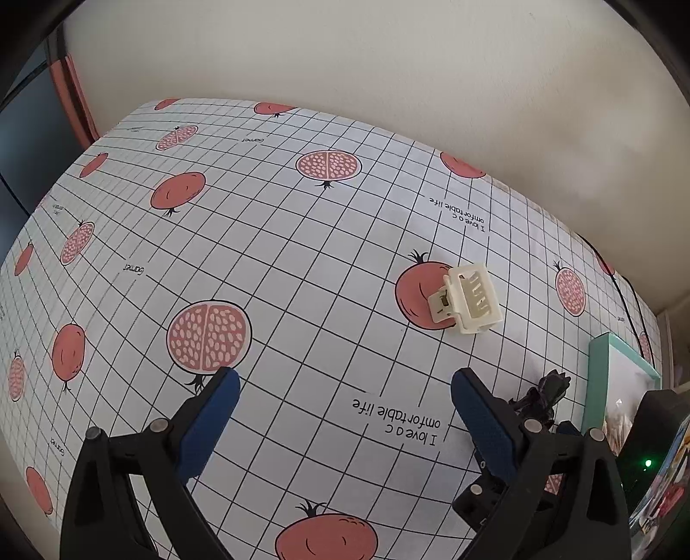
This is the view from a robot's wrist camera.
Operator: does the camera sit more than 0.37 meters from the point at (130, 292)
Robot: No
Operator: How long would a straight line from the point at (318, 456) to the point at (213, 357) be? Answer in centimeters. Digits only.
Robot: 10.1
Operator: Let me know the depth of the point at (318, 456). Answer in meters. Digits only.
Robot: 0.151
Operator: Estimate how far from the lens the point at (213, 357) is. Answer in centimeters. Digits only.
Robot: 17.2
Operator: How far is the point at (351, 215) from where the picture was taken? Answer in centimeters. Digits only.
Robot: 23.7
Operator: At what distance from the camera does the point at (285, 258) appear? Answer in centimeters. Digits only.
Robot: 21.1
